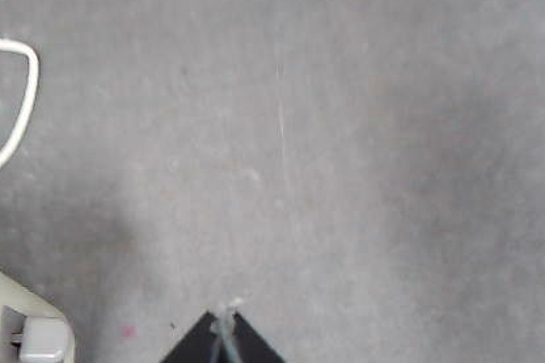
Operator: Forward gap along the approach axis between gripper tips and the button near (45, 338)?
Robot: 18.6 cm more.
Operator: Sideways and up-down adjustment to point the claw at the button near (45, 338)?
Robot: Slide 11.1 cm to the left and 12.8 cm down.
